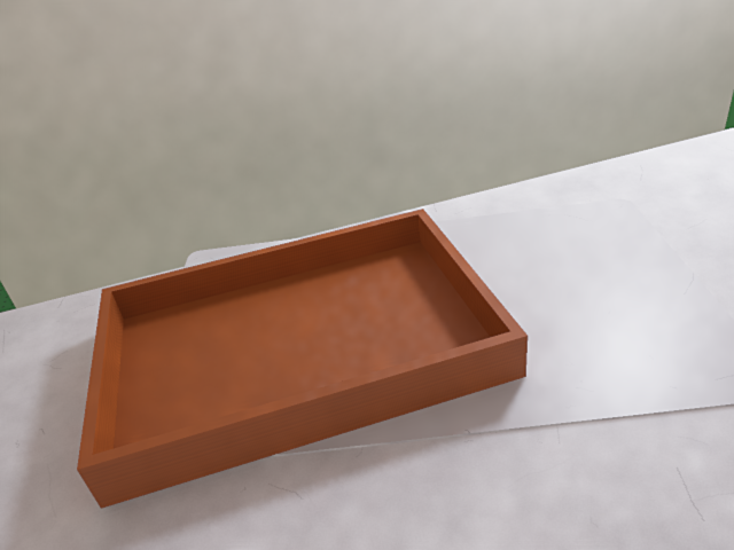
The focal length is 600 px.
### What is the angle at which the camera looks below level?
35°

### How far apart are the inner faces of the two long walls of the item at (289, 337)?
7.2 inches

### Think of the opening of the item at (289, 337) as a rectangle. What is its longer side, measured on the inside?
11.0 inches

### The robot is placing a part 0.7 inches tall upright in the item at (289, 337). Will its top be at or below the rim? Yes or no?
Yes

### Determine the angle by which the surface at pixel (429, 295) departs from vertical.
90°

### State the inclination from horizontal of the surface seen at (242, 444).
90°

